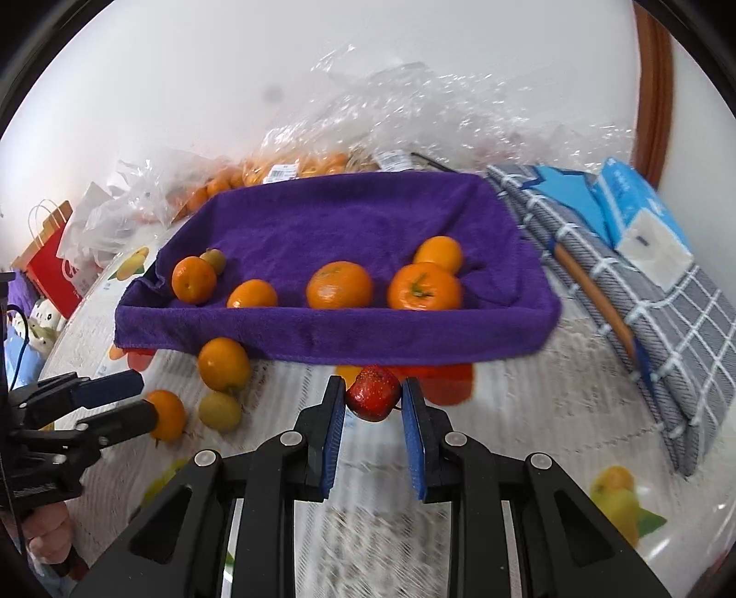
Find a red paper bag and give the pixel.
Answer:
(51,262)

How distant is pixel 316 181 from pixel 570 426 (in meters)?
0.32

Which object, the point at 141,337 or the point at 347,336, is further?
the point at 141,337

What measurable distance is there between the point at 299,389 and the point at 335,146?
34.1 cm

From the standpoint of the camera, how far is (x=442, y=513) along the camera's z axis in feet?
0.35

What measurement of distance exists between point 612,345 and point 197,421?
28.6cm

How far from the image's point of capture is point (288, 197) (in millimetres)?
297

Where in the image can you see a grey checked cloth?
[644, 313]

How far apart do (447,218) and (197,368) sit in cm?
24.4

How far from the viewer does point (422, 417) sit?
89 mm

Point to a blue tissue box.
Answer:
(640, 221)

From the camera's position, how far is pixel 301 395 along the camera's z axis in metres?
0.16

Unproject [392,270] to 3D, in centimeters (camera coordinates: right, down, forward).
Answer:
(1.5, -3.2, 21.1)

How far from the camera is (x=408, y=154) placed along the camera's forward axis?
31.8 cm

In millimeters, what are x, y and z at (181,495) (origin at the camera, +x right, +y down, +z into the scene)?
(-50, 48, 50)

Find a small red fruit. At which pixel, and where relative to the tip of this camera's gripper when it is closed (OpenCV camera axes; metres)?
(373,400), offset (-0.001, -0.001, -0.018)

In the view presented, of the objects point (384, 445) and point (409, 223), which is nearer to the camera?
point (384, 445)

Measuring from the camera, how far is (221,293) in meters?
0.22

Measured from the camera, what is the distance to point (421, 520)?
10.5 centimetres

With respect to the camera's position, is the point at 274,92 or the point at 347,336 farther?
the point at 274,92

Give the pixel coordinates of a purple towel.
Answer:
(322, 341)

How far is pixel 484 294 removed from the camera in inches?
7.27
